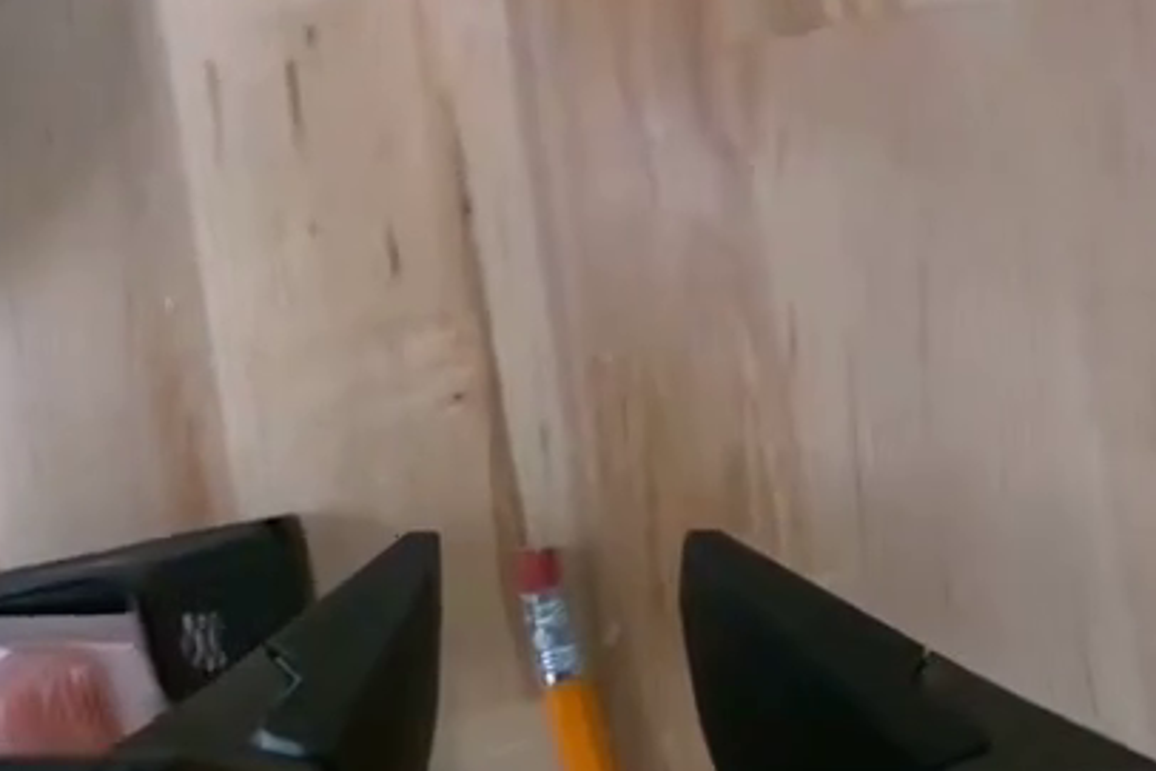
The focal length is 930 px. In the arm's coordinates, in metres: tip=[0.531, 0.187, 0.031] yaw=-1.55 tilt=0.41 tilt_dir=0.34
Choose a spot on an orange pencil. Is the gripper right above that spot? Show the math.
Orange pencil: at (573, 749)
Spot straight below the gripper: (592, 552)
Offset right in the picture ≈ -0.004 m
Offset up in the picture ≈ -0.029 m
Picture right, in the arm's axes = (cos(yaw), sin(yaw)) = (cos(-1.55), sin(-1.55)) = (0.021, -1.000)
Picture up, in the arm's axes = (-sin(yaw), cos(yaw)) = (1.000, 0.021)
Move = offset right × picture right + offset up × picture up = -0.004 × (0.021, -1.000) + (-0.029) × (1.000, 0.021) = (-0.029, 0.003) m
Target = tip + move = (0.531, 0.187) + (-0.029, 0.003) = (0.502, 0.190) m
Length of the move = √((-0.029)² + 0.003²) = 0.029 m
Lined up (within 0.02 m)? 0.029 ≥ 0.02, so no
